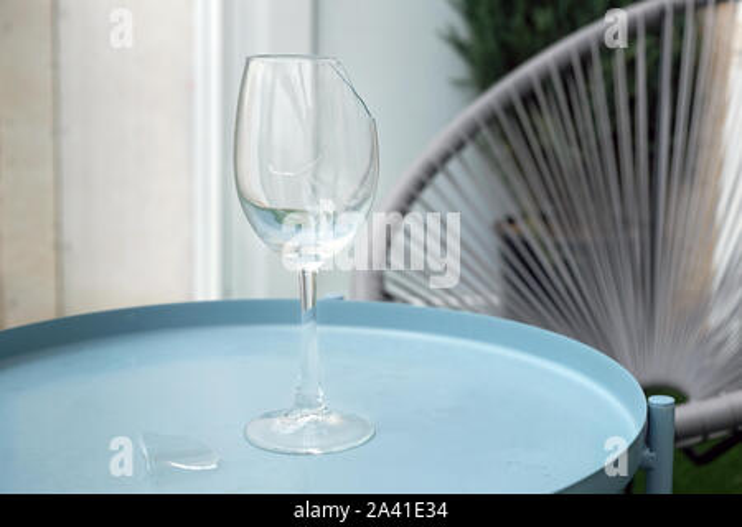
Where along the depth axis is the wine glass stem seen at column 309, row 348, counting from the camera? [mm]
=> 826 millimetres
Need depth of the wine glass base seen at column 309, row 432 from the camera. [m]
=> 0.813 metres
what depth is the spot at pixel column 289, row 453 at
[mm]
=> 787 millimetres
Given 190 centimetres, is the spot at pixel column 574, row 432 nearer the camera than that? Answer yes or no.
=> Yes
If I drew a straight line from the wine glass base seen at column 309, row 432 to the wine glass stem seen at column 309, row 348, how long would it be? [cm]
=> 4.6 centimetres
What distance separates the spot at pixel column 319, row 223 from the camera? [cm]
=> 77.9 centimetres
